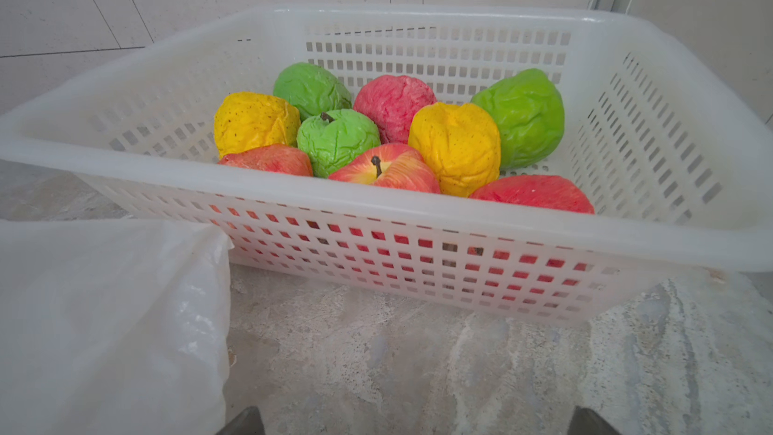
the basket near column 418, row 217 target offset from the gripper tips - 0.1 cm left; 4.5 cm up; 3.6 cm forward
